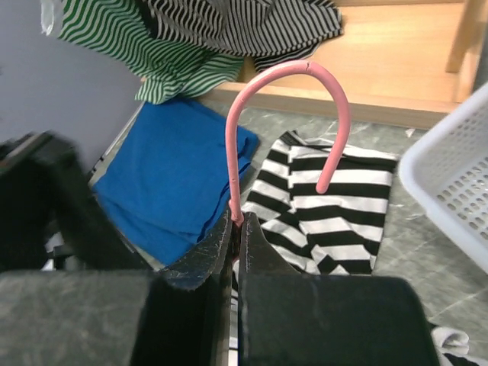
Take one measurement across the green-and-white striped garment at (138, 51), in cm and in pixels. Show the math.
Physical size ~ 23.8 cm
Endpoints: (64, 12), (209, 89)
Size in the image = sqrt((209 - 64)**2 + (89 - 12)**2) = 164 px
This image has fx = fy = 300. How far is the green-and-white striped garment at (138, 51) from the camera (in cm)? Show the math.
Distance = focal length * physical size / size in the image = 300 * 23.8 / 164 = 43.5 cm
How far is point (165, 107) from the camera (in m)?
0.585
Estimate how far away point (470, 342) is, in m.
0.340
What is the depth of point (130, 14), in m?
0.439
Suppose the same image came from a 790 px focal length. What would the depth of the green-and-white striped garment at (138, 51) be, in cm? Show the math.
Distance = focal length * physical size / size in the image = 790 * 23.8 / 164 = 114.6 cm
